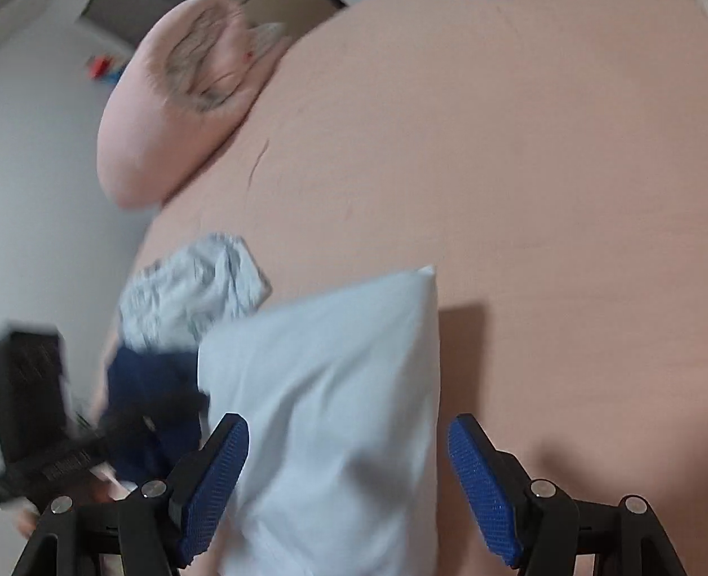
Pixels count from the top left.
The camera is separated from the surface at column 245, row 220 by 0.524 m.
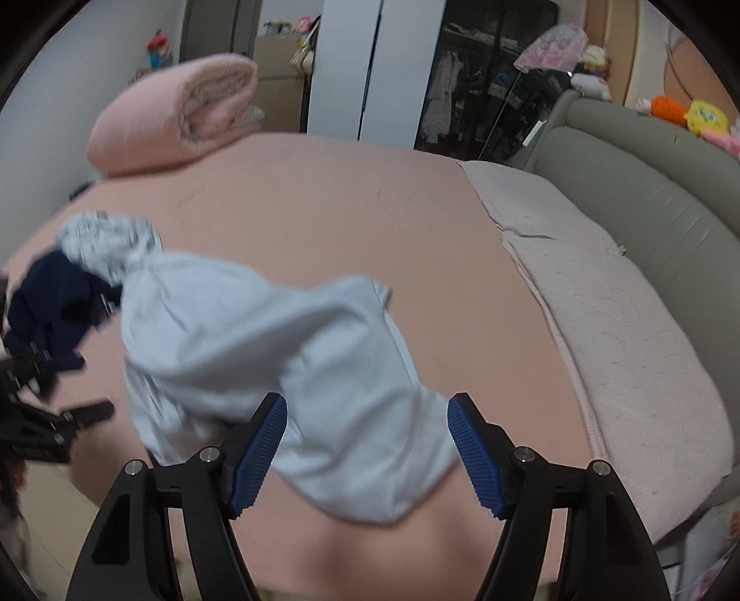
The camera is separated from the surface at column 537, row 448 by 0.256 m.
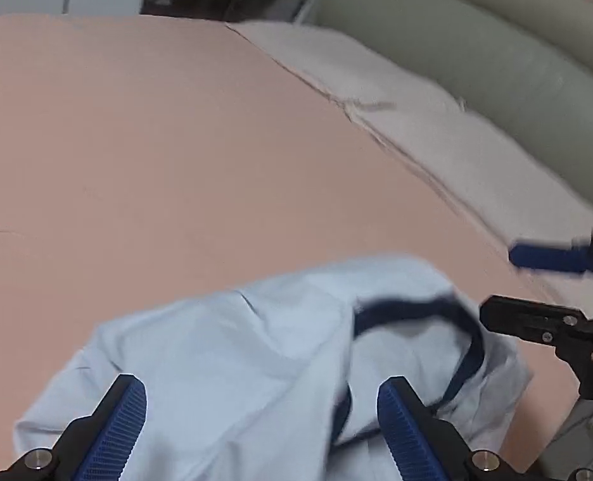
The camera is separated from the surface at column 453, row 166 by 0.652 m.
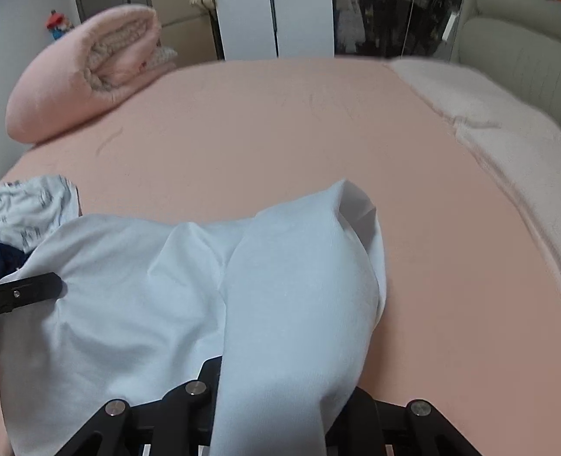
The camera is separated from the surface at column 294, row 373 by 0.057 m.
